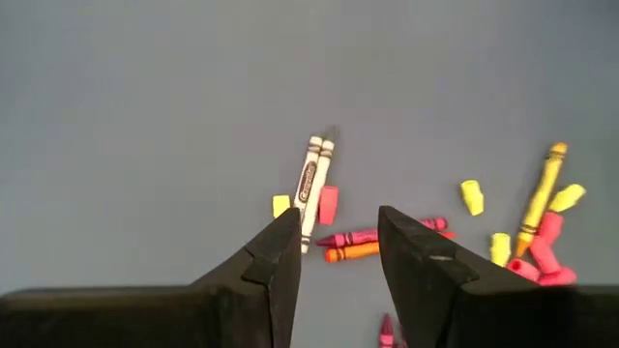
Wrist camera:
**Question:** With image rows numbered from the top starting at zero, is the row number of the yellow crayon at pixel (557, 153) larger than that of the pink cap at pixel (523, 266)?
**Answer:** No.

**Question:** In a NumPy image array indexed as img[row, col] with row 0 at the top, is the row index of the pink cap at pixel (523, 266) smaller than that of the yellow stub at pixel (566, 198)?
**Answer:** No.

